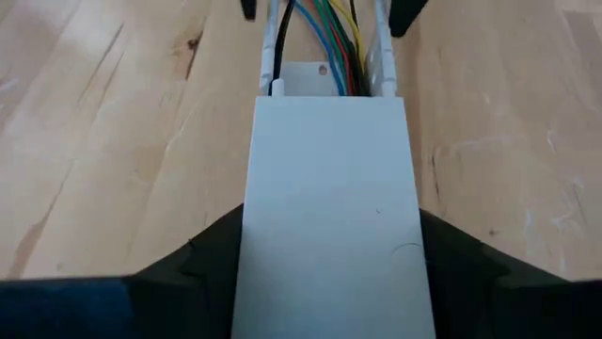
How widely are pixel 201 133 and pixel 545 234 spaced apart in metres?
0.165

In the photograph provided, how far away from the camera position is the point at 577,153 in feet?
0.484

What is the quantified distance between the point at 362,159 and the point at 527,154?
10.6 centimetres

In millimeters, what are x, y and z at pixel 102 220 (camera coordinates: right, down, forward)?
(-89, 22, 137)

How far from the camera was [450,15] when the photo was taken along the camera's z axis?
0.189 metres

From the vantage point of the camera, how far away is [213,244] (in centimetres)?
7.3

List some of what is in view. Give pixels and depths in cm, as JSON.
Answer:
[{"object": "white cover", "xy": [328, 188], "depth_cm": 9.1}]

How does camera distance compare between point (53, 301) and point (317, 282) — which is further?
point (317, 282)

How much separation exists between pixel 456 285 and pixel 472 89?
129 mm

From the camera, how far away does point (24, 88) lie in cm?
16.9

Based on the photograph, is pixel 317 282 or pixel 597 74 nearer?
pixel 317 282

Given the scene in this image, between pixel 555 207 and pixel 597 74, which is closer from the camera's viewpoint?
pixel 555 207

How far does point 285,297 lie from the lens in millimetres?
81

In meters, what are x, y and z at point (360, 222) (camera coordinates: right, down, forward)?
(0.018, 0.015, 0.087)

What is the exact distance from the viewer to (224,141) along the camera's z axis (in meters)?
0.154

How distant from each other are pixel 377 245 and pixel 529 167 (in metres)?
0.109

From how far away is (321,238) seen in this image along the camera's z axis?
3.38 inches

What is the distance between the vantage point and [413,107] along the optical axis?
6.30 inches
